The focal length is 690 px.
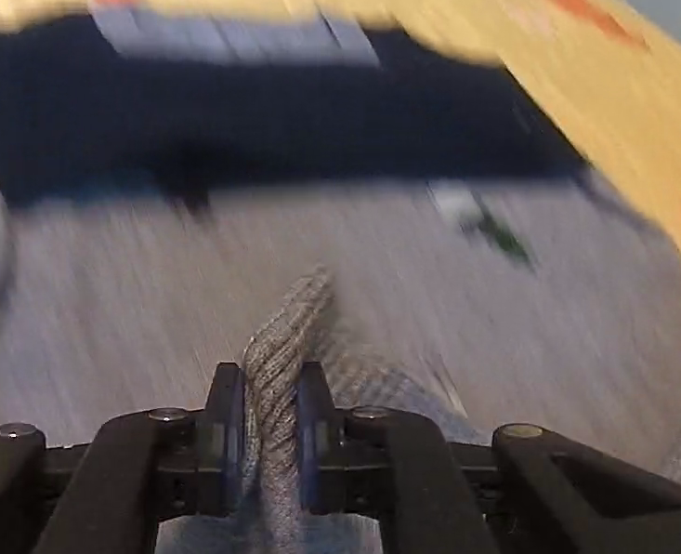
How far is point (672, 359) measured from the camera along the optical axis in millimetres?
335

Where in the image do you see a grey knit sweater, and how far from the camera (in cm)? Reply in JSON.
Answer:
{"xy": [277, 245], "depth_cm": 30.6}

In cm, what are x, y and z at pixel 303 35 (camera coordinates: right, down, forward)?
(-2.4, -16.9, 46.9)

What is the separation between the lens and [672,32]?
1219 millimetres

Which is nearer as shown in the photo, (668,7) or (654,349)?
(654,349)

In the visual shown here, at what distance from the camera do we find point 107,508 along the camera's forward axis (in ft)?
0.246

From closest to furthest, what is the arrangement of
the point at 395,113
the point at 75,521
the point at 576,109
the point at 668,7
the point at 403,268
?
1. the point at 75,521
2. the point at 403,268
3. the point at 395,113
4. the point at 576,109
5. the point at 668,7

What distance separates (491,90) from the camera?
1.540ft

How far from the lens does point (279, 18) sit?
47.9cm

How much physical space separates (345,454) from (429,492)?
2.2 centimetres

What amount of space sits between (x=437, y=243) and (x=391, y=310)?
0.195 ft

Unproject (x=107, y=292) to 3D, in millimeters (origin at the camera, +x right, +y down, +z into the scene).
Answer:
(-88, 7, 254)

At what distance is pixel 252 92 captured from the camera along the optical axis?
1.171 ft

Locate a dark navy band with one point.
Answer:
(240,125)

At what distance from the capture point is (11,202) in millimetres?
263

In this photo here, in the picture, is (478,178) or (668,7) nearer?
(478,178)

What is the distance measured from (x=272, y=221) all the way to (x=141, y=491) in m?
0.241

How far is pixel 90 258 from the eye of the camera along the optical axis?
263 mm

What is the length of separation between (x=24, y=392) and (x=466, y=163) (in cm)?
27.8
